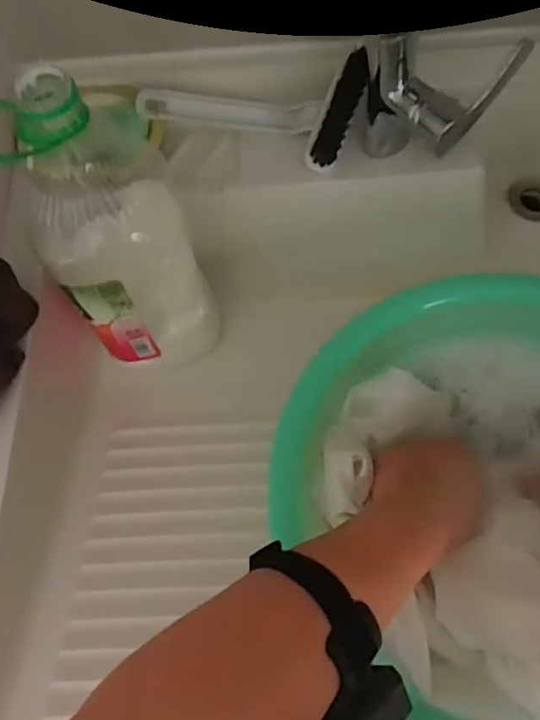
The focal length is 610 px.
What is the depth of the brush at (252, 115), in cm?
56.6
